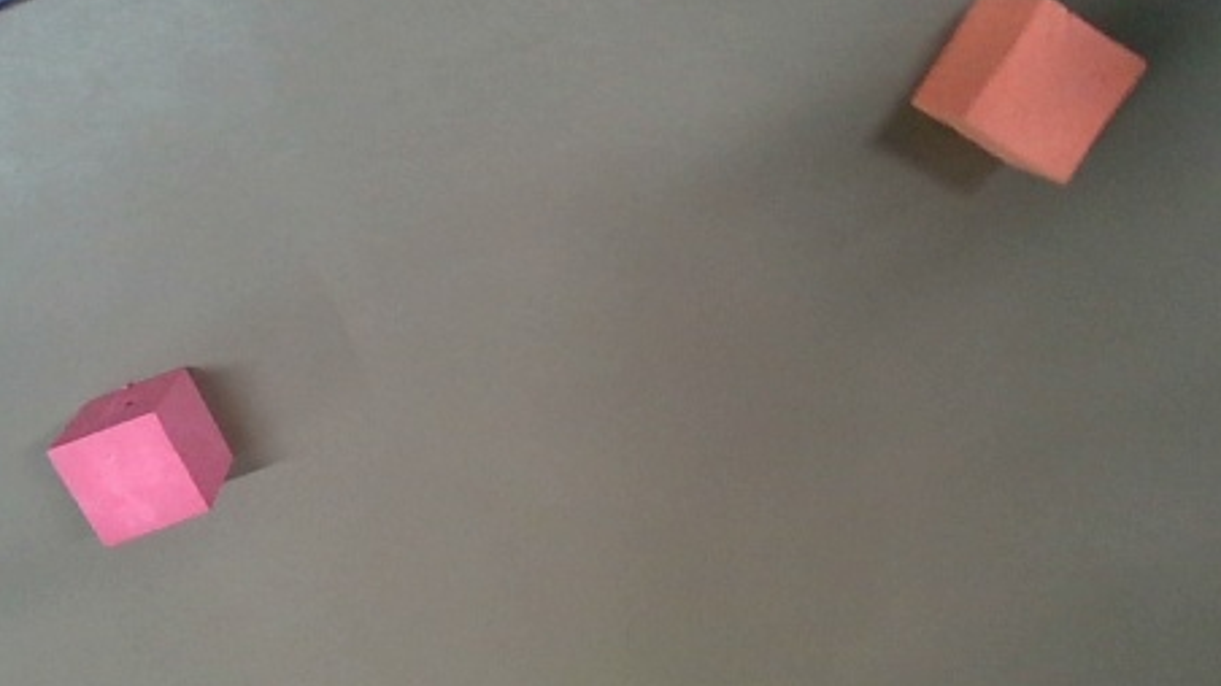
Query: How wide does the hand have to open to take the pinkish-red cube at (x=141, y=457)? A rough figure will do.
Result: Around 3 inches
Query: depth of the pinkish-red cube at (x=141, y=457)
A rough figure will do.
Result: Around 20 inches
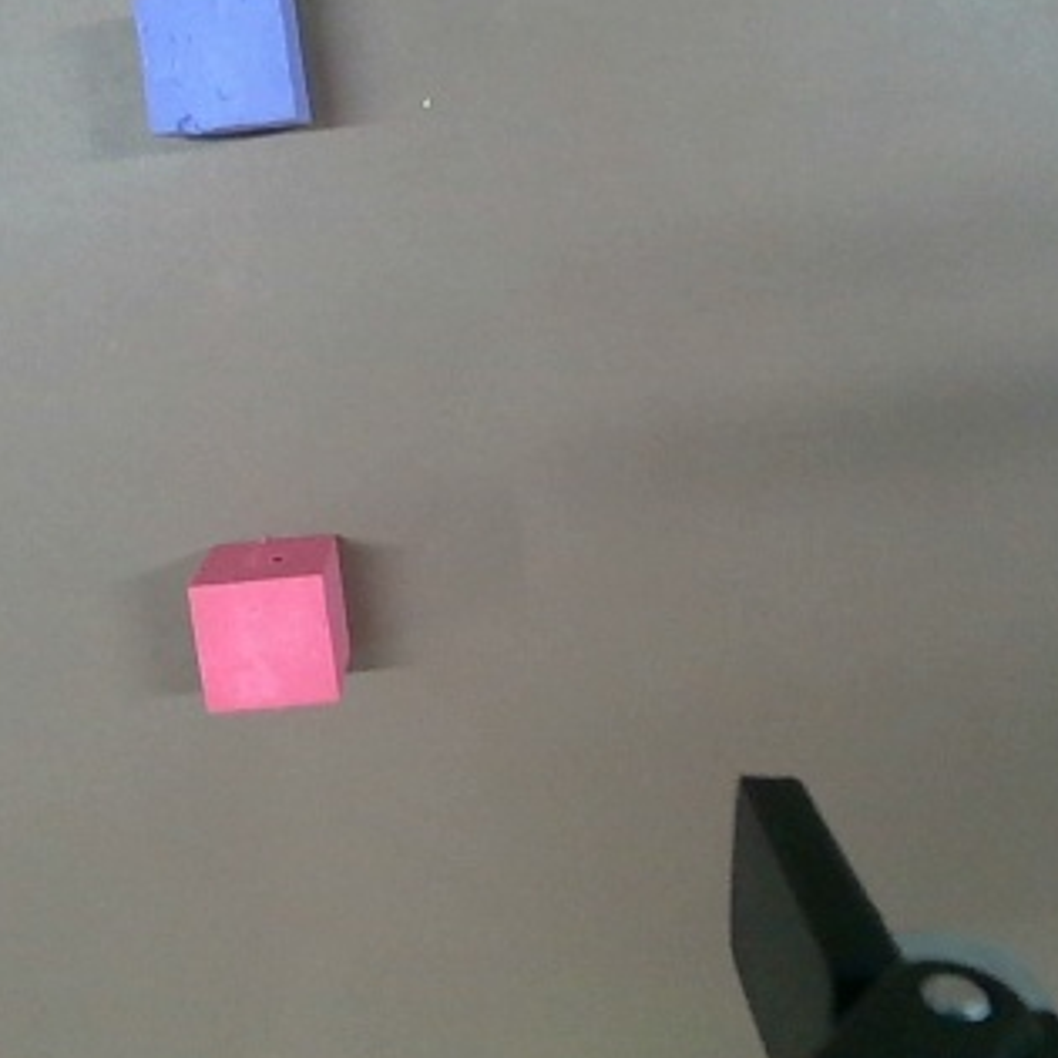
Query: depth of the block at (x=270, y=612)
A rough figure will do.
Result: Around 22 inches
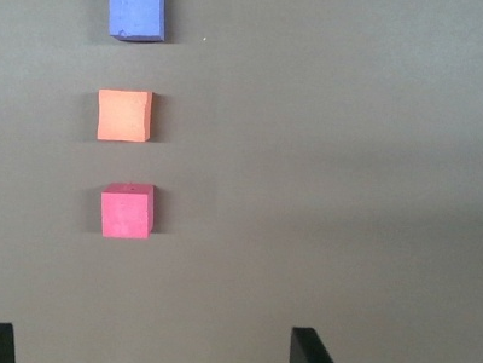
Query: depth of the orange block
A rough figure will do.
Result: Around 23 inches
